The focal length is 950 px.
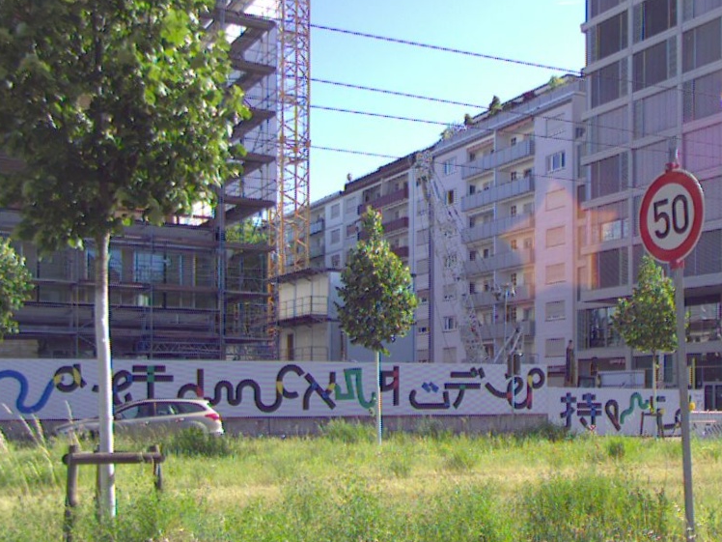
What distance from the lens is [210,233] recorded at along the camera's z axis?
43029 millimetres

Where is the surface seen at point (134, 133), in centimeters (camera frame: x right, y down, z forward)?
(-166, -95, 727)

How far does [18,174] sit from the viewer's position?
6749 millimetres

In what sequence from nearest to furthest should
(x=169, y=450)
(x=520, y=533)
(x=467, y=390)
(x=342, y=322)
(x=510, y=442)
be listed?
(x=520, y=533) → (x=169, y=450) → (x=510, y=442) → (x=342, y=322) → (x=467, y=390)

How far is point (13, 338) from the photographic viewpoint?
3496 centimetres

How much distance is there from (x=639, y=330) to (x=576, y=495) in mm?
21372

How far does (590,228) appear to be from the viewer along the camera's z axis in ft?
219

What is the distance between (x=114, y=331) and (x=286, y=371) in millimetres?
10228

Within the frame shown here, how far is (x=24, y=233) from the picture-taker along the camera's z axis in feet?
22.9

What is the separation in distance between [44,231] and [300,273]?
52.4 metres

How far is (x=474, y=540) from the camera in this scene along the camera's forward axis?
6.84m

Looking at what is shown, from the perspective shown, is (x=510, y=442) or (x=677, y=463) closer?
(x=677, y=463)

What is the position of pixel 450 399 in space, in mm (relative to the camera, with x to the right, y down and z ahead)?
(3668, 5029, 38223)

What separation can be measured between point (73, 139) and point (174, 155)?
74cm

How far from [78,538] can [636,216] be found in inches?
172

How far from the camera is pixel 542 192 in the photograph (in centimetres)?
7935

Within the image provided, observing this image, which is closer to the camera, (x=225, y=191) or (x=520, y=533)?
(x=520, y=533)

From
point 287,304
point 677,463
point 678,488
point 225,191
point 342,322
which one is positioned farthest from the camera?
point 287,304

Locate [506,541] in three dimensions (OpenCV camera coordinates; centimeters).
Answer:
(129, 230, 820)

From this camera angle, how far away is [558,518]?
981cm

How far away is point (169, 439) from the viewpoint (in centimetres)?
2240

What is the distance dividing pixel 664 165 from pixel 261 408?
3021cm

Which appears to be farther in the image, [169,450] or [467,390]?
[467,390]
